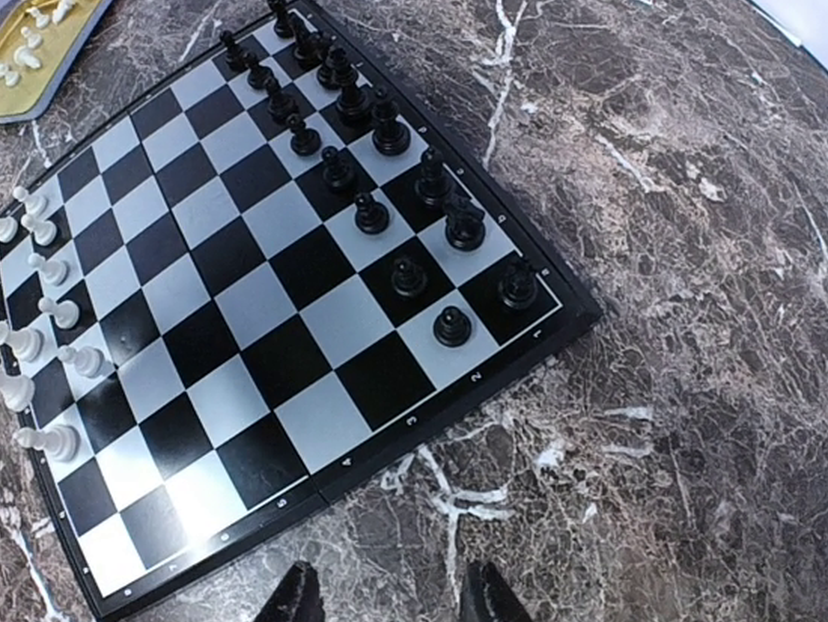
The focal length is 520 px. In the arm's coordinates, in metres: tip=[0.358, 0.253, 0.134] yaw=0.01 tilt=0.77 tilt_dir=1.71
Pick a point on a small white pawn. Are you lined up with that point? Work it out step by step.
Small white pawn: pixel (57, 442)
Spot straight below the gripper: (428, 533)
Gap right in the picture: about -0.181 m
Gap up in the picture: about 0.033 m
Picture right, in the arm's axes = (cos(yaw), sin(yaw)) = (cos(0.01), sin(0.01)) = (1.000, 0.010)
Picture up, in the arm's axes = (-sin(yaw), cos(yaw)) = (-0.010, 1.000)
Move = gap right * picture right + gap up * picture up = -0.181 * (1.000, 0.010) + 0.033 * (-0.010, 1.000) = (-0.181, 0.031) m
New position = tip + move = (0.358, 0.253) + (-0.181, 0.031) = (0.177, 0.284) m
Distance to move = sqrt((-0.181)^2 + 0.031^2) = 0.184 m
Lined up (within 0.02 m)? 0.184 >= 0.02, so no
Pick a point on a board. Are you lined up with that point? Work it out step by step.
Board: pixel (274, 375)
Spot straight below the gripper: (428, 533)
Gap right in the picture: about -0.065 m
Gap up in the picture: about 0.068 m
Picture right, in the arm's axes = (cos(yaw), sin(yaw)) = (cos(0.01), sin(0.01)) = (1.000, 0.010)
Picture up, in the arm's axes = (-sin(yaw), cos(yaw)) = (-0.010, 1.000)
Move = gap right * picture right + gap up * picture up = -0.065 * (1.000, 0.010) + 0.068 * (-0.010, 1.000) = (-0.066, 0.067) m
New position = tip + move = (0.358, 0.253) + (-0.066, 0.067) = (0.292, 0.320) m
Distance to move = sqrt((-0.066)^2 + 0.067^2) = 0.094 m
Lined up (within 0.02 m)? 0.094 >= 0.02, so no
